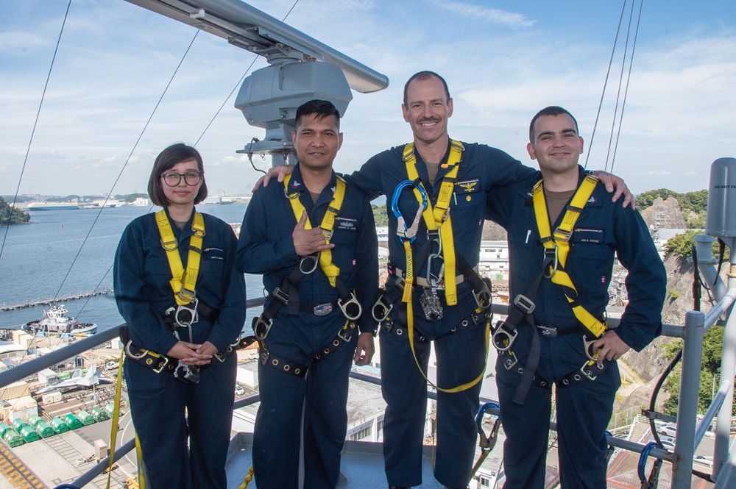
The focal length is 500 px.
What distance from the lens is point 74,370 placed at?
10.0ft

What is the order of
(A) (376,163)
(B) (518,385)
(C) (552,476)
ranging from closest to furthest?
(B) (518,385)
(A) (376,163)
(C) (552,476)

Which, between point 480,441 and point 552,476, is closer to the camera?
point 480,441

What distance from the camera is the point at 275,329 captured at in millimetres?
2381

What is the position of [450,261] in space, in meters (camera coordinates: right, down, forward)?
(0.38, 0.08, 2.31)

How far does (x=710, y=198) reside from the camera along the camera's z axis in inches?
122

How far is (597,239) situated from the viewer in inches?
83.4

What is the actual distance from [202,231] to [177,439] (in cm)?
94

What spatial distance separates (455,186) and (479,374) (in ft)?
3.01

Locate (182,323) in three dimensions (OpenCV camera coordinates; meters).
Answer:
(-0.83, 0.35, 2.22)

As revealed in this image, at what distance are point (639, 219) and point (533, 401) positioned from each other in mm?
910

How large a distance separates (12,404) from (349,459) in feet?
6.24

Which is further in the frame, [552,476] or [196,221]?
[552,476]

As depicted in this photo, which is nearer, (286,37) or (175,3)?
(175,3)

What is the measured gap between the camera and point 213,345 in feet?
7.38

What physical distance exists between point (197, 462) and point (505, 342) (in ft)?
5.08

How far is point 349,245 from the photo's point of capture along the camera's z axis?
2523mm

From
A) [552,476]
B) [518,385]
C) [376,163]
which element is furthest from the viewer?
[552,476]

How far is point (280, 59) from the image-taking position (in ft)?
9.92

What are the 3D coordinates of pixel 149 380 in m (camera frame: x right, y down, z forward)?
(-0.95, 0.59, 2.17)

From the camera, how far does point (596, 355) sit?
2107 millimetres

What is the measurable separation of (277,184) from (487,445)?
5.62 feet

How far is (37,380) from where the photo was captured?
2867 mm
